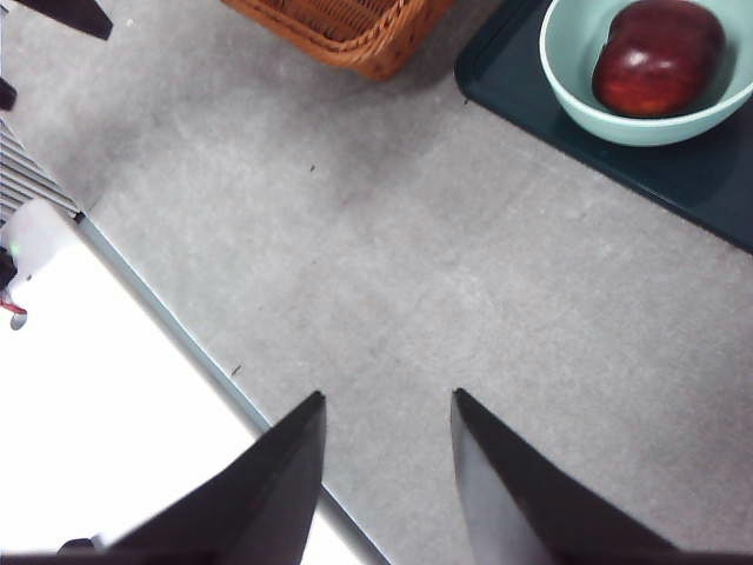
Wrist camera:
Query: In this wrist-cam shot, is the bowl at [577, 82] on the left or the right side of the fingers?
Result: right
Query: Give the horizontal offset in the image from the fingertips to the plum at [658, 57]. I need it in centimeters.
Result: right: 14.1 cm
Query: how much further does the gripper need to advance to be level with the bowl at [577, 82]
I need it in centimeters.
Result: 24.3 cm
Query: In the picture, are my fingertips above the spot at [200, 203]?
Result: no
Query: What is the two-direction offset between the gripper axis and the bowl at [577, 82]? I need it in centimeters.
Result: right: 11.6 cm, up: 6.7 cm
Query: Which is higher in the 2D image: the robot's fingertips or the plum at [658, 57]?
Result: the plum at [658, 57]
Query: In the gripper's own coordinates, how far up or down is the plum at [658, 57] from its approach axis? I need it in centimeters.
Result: up: 8.0 cm
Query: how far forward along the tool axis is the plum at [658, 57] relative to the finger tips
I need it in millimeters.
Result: 195 mm
